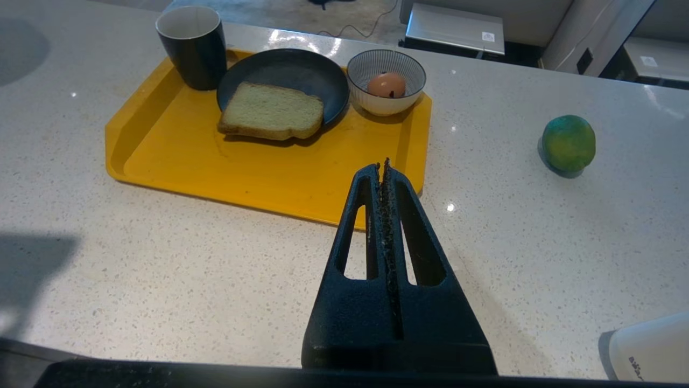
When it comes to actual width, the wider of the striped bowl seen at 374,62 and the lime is the striped bowl.
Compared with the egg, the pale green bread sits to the left in the photo.
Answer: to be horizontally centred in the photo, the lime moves left.
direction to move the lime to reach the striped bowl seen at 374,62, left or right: left
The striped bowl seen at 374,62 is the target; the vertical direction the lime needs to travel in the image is up.
